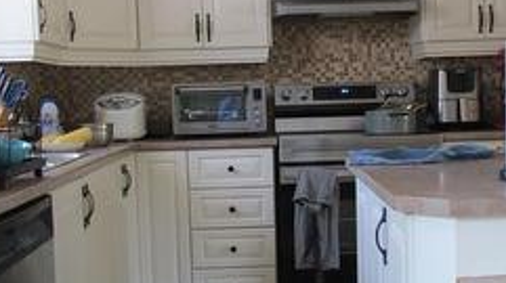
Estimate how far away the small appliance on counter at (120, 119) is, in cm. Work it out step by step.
Edges: (94, 116), (146, 116)
True size ≈ 26.5 cm
Size in pixels = 146 - 94 = 52 px
Focal length ≈ 690 px
Depth = focal length · true size / size in pixels = 690 · 26.5 / 52 = 351.6 cm
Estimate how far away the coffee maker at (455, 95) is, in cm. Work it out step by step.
Edges: (454, 66), (454, 125)
True size ≈ 30.8 cm
Size in pixels = 125 - 66 = 59 px
Depth = focal length · true size / size in pixels = 690 · 30.8 / 59 = 360.2 cm
